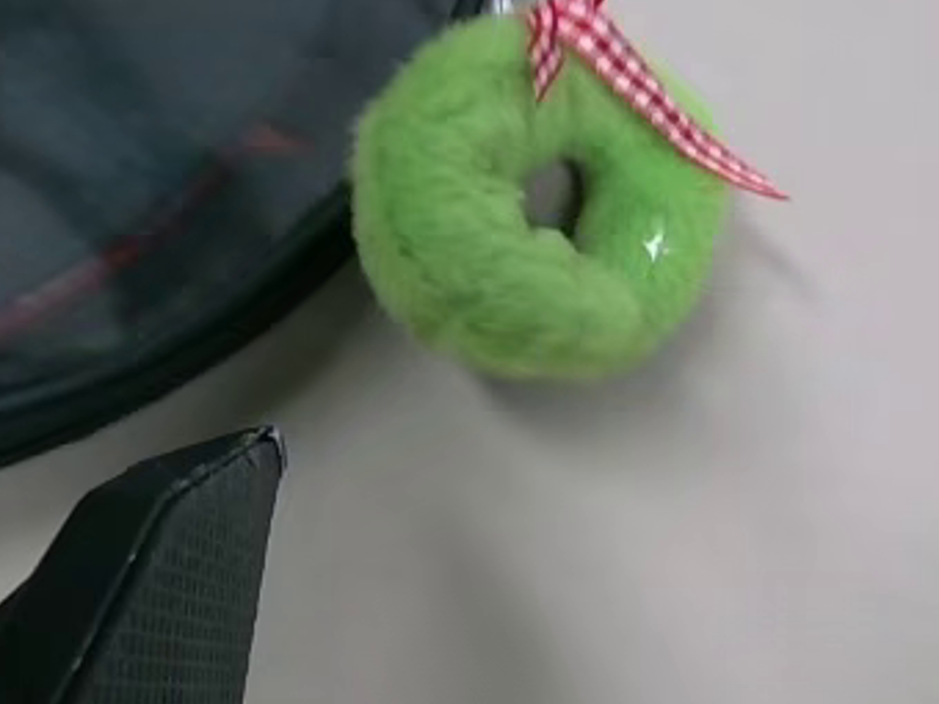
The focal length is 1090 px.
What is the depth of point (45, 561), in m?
0.07
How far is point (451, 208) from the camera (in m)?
0.15
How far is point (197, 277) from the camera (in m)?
0.16
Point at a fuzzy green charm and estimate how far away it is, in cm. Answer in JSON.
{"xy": [509, 296], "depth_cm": 15.0}
